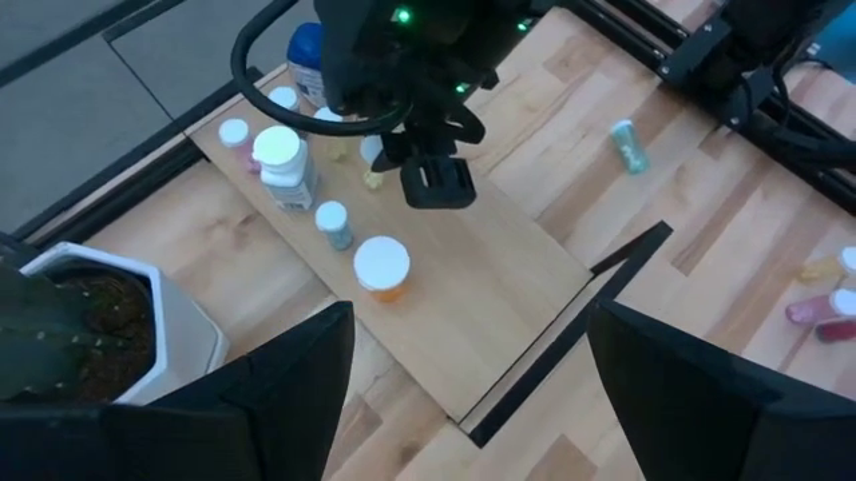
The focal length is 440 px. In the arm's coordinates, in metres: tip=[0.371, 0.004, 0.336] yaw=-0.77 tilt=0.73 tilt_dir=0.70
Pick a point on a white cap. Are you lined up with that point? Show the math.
White cap: at (381, 259)
Going straight down, the gripper lands at: (412, 391)
Gap right in the picture ≈ -0.032 m
Gap up in the picture ≈ 0.098 m
Picture right, in the arm's axes = (cos(yaw), sin(yaw)) = (cos(-0.77), sin(-0.77)) = (0.718, -0.696)
Picture up, in the arm's axes = (-sin(yaw), cos(yaw)) = (0.696, 0.718)
Move = gap right × picture right + gap up × picture up = -0.032 × (0.718, -0.696) + 0.098 × (0.696, 0.718) = (0.045, 0.093) m
Goal = tip + move = (0.371, 0.004) + (0.045, 0.093) = (0.416, 0.097) m
Length of the move = √(0.045² + 0.093²) = 0.103 m
Lined up (within 0.02 m)? 0.103 ≥ 0.02, so no
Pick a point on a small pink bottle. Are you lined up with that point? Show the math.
Small pink bottle: at (236, 139)
Going straight down, the gripper lands at: (412, 391)
Gap right in the picture ≈ -0.169 m
Gap up in the picture ≈ 0.212 m
Picture right, in the arm's axes = (cos(yaw), sin(yaw)) = (cos(-0.77), sin(-0.77)) = (0.718, -0.696)
Picture up, in the arm's axes = (-sin(yaw), cos(yaw)) = (0.696, 0.718)
Move = gap right × picture right + gap up × picture up = -0.169 × (0.718, -0.696) + 0.212 × (0.696, 0.718) = (0.026, 0.270) m
Goal = tip + move = (0.371, 0.004) + (0.026, 0.270) = (0.397, 0.274) m
Length of the move = √(0.026² + 0.270²) = 0.271 m
Lined up (within 0.02 m)? 0.271 ≥ 0.02, so no
